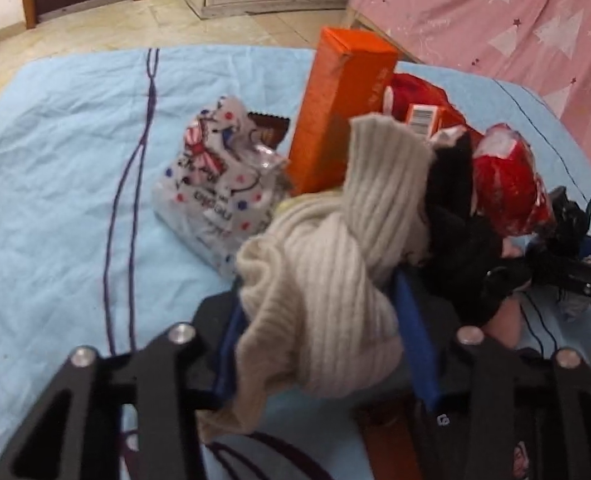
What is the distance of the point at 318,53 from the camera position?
118 millimetres

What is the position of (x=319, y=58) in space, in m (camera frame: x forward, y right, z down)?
(0.118, 0.008, -0.069)

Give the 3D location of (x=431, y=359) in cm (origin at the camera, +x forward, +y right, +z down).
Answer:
(7.3, 3.1, 2.9)

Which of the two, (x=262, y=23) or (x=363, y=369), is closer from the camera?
(x=363, y=369)

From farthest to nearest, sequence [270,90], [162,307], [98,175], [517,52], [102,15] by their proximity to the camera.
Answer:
[102,15] > [517,52] > [270,90] > [98,175] > [162,307]

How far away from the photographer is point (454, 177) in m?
0.116

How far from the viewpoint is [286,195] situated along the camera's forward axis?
149mm

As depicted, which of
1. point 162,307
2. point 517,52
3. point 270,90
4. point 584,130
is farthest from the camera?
point 517,52

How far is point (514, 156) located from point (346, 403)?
12.5 centimetres

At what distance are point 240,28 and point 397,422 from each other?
6.900ft

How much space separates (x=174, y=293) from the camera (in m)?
0.144

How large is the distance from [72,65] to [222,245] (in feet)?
0.720

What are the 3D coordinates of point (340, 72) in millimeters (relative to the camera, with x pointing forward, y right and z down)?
(109, 15, -58)

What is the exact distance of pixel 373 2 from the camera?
1.444 m

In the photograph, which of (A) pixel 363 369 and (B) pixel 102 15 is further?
(B) pixel 102 15

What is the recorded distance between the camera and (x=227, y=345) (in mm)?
82

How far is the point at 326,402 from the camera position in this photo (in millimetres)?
130

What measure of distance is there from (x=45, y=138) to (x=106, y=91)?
0.191 ft

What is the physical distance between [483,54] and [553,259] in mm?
1421

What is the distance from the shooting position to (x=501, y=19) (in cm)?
101.2

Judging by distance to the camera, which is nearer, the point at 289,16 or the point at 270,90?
the point at 270,90

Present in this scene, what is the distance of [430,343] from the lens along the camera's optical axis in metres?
0.077
